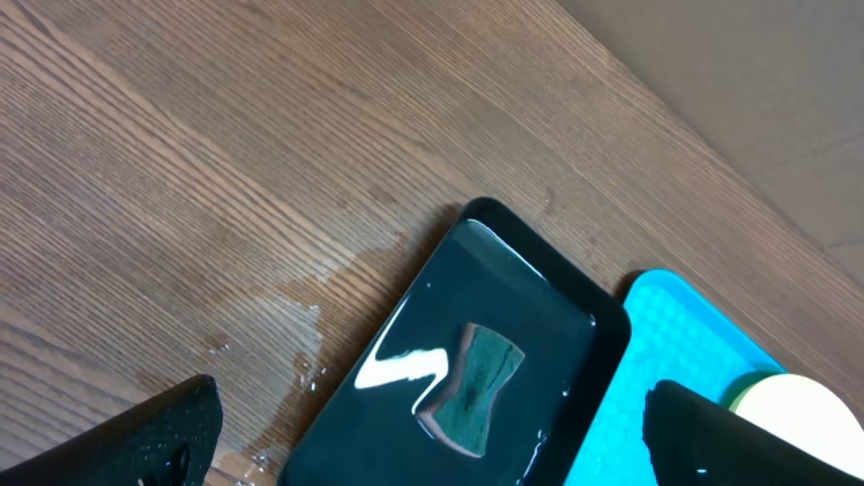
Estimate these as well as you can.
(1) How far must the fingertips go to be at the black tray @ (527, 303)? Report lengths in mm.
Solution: around 308 mm
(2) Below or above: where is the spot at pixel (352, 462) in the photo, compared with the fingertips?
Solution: below
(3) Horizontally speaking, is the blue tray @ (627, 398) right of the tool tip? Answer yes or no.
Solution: yes
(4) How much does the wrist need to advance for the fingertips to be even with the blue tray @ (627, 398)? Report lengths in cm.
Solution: around 23.2 cm
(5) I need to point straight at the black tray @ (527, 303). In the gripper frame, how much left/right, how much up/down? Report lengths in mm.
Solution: right: 84 mm, then down: 147 mm
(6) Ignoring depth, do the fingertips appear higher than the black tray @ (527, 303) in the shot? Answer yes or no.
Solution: no
